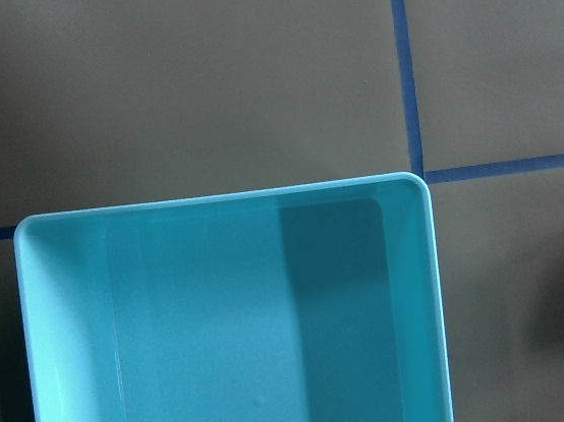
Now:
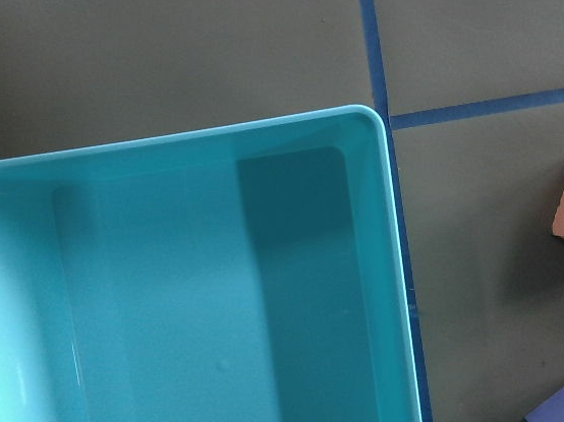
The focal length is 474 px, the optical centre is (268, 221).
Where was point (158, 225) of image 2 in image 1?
[203, 265]
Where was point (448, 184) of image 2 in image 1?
[478, 236]
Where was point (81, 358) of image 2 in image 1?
[126, 389]
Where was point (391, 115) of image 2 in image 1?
[426, 171]
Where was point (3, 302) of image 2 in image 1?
[63, 337]
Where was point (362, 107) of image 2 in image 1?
[408, 174]
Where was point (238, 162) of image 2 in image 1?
[281, 209]
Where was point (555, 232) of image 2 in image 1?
out of view
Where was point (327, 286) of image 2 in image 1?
[361, 328]
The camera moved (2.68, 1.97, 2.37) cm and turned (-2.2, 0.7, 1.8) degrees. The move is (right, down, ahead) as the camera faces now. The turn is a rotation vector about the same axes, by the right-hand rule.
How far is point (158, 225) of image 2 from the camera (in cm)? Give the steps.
In image 1: (203, 265)
Lens distortion: small
Corrected for the turn = (203, 265) rotated by (2.2, -0.7, -1.8) degrees = (198, 249)
Disparity in x = 198 - 158 = 40 px
Pixels from centre = 198 - 268 = -70 px
Depth = (focal length * move right - pixels from centre * move ahead) / disparity = (474 * 2.68 - (-70) * 2.37) / 40 = (1270.32 - (-165.9)) / 40 = 1436.22 / 40 = 35.9 cm
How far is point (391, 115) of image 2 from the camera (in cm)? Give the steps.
In image 1: (426, 171)
Lens distortion: small
Corrected for the turn = (426, 171) rotated by (2.2, -0.7, -1.8) degrees = (418, 148)
Disparity in y = 148 - 115 = 33 px
Pixels from centre = 148 - 221 = -73 px
Depth = (focal length * move down - pixels from centre * move ahead) / disparity = (474 * 1.97 - (-73) * 2.37) / 33 = (933.78 - (-173.01)) / 33 = 1106.79 / 33 = 33.5 cm
